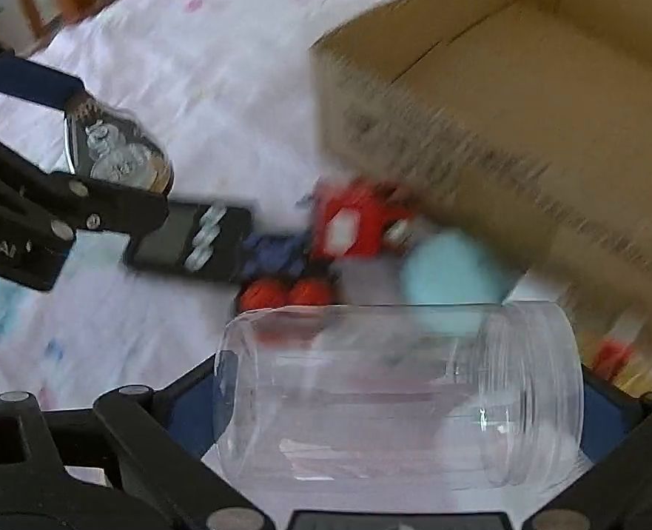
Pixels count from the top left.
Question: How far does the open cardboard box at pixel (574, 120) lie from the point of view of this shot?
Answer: 0.327 m

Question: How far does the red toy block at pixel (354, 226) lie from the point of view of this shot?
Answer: 0.253 m

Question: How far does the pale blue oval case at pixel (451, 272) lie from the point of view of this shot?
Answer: 0.259 m

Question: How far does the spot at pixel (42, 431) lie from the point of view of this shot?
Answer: 0.078 m

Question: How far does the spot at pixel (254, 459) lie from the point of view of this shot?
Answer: 0.112 m

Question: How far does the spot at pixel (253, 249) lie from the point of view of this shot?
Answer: 0.265 m

